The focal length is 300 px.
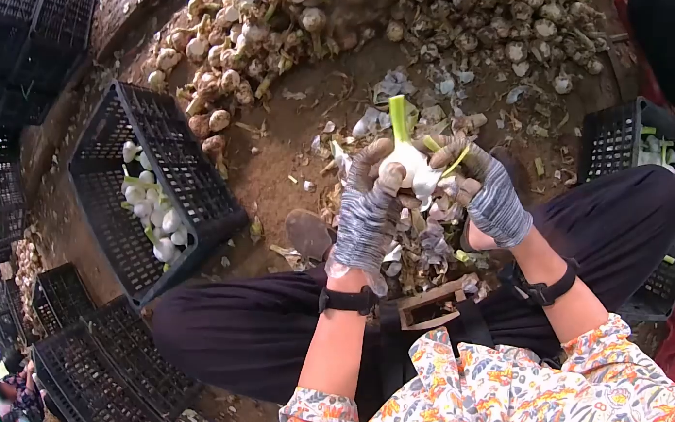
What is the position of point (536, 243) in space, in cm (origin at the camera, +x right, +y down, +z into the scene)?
(21.0, 3.5, 26.5)

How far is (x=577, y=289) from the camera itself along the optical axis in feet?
0.85

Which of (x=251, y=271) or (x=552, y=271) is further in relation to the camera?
(x=251, y=271)

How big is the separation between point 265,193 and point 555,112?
0.72 meters

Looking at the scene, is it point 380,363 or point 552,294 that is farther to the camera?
point 380,363

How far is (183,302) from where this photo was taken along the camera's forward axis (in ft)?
1.25

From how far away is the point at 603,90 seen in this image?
475 mm

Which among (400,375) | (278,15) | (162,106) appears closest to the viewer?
(400,375)

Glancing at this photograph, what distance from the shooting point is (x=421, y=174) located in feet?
0.99

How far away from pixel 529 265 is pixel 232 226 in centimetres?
63.5

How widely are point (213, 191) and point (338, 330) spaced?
19.84 inches

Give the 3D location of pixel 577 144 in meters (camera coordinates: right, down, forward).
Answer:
(0.578, -0.166, 0.539)

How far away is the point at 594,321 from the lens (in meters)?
0.24

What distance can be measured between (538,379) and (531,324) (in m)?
0.18

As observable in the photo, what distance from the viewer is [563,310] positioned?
26.8 centimetres

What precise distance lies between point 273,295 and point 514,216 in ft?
1.09

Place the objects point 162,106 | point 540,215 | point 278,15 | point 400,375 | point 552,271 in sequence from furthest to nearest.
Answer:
point 162,106
point 278,15
point 540,215
point 400,375
point 552,271

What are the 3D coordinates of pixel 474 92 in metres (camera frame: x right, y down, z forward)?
(0.297, -0.265, 0.574)

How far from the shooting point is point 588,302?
0.825 feet

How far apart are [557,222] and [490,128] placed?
11.68 inches

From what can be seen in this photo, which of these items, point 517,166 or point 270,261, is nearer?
point 517,166

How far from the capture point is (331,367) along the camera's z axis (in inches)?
12.45

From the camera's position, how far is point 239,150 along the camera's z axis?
705mm
